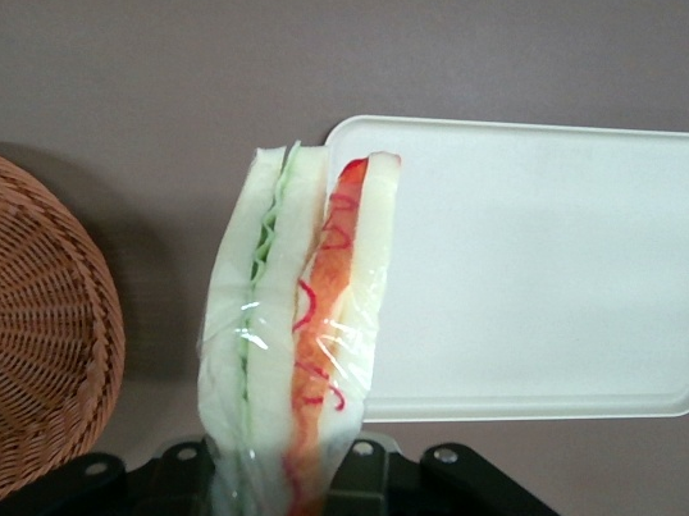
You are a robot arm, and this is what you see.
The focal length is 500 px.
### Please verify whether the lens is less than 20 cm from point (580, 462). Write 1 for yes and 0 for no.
0

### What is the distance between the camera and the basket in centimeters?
39.7

